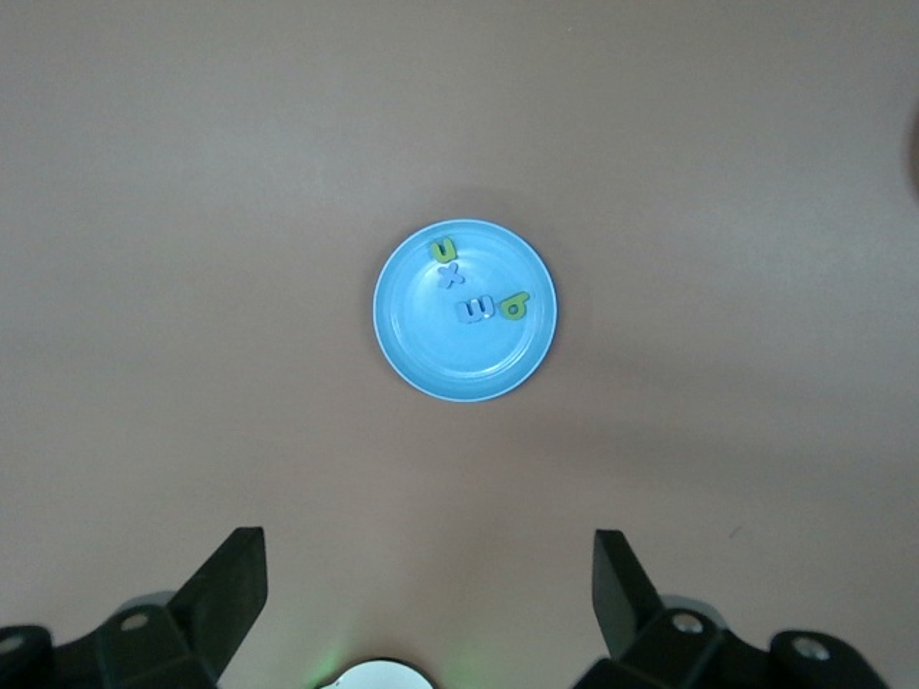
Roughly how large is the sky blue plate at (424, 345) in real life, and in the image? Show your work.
Physical size ≈ 20.2 cm
Opposite edges: (372, 311), (557, 311)
Size in the image = 557 - 372 = 185 px
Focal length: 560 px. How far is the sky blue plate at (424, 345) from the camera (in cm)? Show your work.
Depth = focal length · physical size / size in the image = 560 · 20.2 / 185 = 61.1 cm
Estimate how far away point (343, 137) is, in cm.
60.2
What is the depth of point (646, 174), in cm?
59.8
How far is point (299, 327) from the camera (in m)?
0.641
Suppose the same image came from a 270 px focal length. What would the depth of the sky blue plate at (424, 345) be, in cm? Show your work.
Depth = focal length · physical size / size in the image = 270 · 20.2 / 185 = 29.5 cm
